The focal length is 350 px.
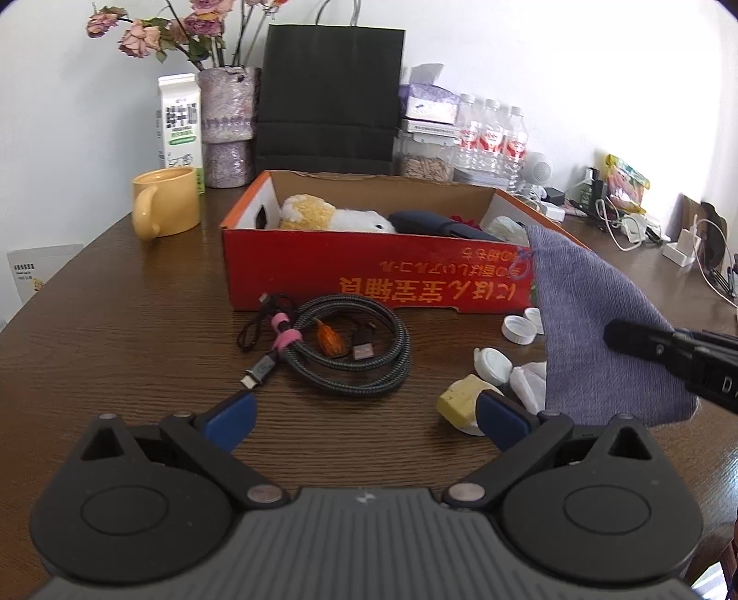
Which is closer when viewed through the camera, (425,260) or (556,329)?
(556,329)

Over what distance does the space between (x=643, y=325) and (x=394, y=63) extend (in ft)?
1.897

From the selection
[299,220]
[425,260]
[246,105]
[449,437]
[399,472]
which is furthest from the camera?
[246,105]

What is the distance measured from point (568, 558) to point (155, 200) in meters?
0.466

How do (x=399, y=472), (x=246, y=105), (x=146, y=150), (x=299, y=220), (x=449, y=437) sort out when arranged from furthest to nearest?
(x=146, y=150)
(x=246, y=105)
(x=299, y=220)
(x=449, y=437)
(x=399, y=472)

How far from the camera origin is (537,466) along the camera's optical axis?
0.226 feet

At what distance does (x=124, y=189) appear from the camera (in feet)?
2.152

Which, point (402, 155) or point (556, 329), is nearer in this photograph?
point (556, 329)

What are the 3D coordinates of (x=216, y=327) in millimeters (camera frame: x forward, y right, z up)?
(252, -117, -15)

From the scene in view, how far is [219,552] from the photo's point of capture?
0.041 m

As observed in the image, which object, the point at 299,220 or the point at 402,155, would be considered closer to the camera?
the point at 299,220

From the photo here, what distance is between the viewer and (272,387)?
20.7 centimetres

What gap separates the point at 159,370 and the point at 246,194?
0.611 ft

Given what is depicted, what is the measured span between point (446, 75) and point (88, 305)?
757mm

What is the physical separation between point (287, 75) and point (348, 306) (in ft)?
1.645

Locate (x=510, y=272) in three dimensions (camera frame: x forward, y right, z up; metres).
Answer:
(0.274, 0.121, 0.031)

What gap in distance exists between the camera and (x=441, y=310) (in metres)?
0.299

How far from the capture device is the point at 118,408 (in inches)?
6.72

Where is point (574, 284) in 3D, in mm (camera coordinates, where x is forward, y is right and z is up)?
(179, 124, 14)

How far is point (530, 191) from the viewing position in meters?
0.722

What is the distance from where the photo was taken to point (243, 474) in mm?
65

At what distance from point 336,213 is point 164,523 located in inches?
12.63

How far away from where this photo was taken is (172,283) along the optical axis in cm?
30.0
